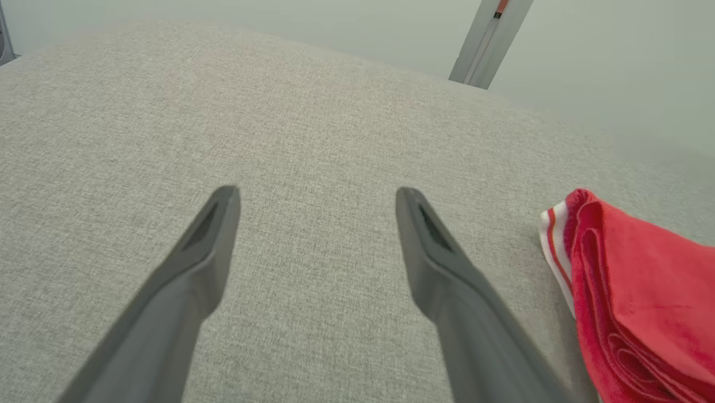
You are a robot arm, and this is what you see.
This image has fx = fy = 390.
Estimate how far from the lens the point at <662, 25> is.
(A) 685 millimeters
(B) 364 millimeters
-> (A) 685 millimeters
Checking: how far is the point at <160, 361> from my camera right now?
(A) 62 millimeters
(B) 38 millimeters
-> (A) 62 millimeters
What's the distance to the point at <429, 360> from the camera position?
(A) 398 millimeters
(B) 190 millimeters
-> (B) 190 millimeters
Hey, which is nearer the camera, the point at <573, 262> or the point at <145, 55>?
(A) the point at <573, 262>
(B) the point at <145, 55>
-> (A) the point at <573, 262>
